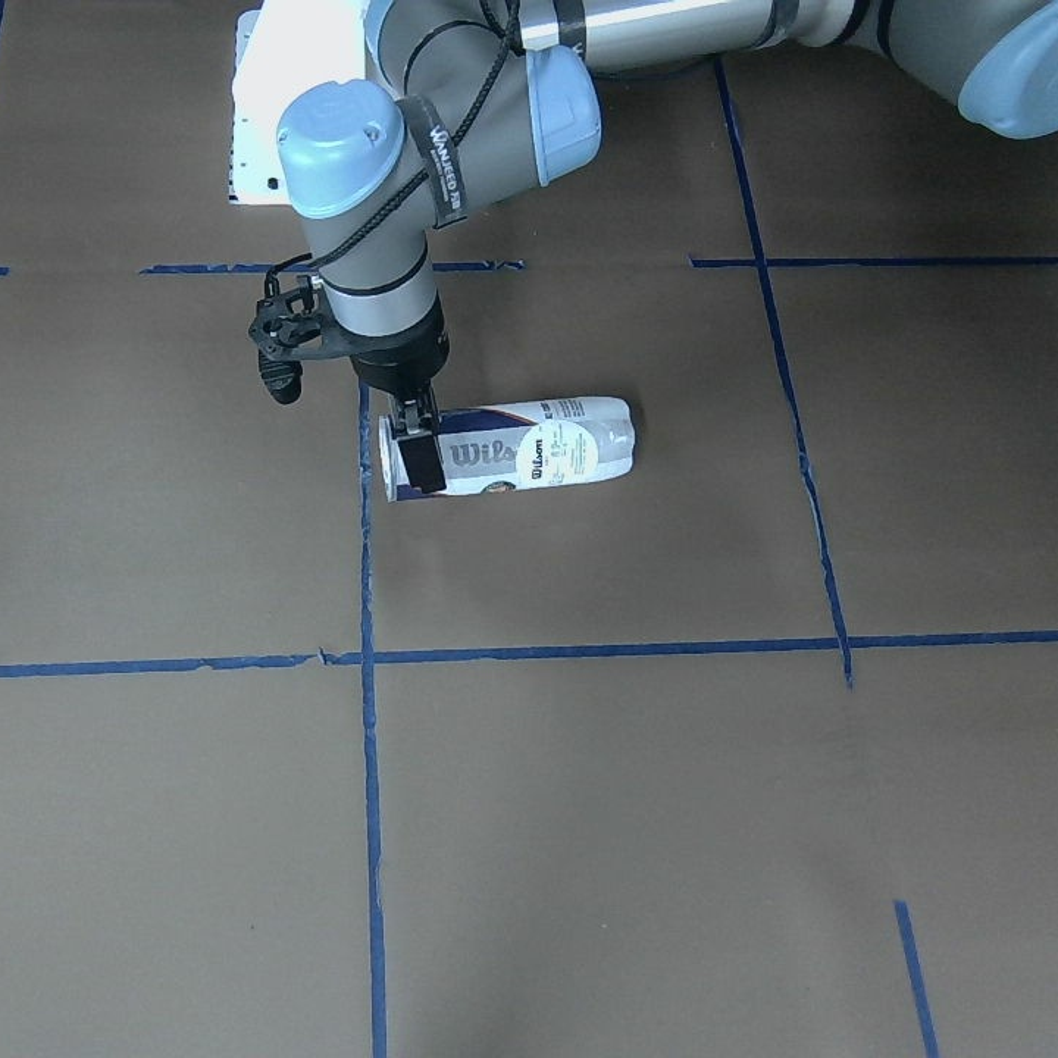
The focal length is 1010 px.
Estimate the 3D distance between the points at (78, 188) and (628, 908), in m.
0.84
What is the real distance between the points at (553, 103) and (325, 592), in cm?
42.5
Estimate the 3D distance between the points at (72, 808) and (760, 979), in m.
0.53
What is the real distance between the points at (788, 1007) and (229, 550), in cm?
56.2
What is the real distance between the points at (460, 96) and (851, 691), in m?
0.56
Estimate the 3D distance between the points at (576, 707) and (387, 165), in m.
0.45
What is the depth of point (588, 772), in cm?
80.6
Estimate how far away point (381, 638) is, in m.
0.84
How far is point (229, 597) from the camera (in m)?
0.85
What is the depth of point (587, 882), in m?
0.77
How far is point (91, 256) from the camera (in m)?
0.99
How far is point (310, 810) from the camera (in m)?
0.78
